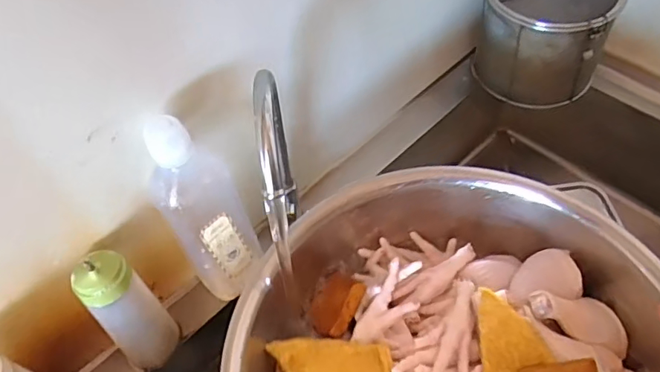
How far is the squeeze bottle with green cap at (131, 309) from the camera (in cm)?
58.3
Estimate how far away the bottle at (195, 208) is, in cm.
59.1
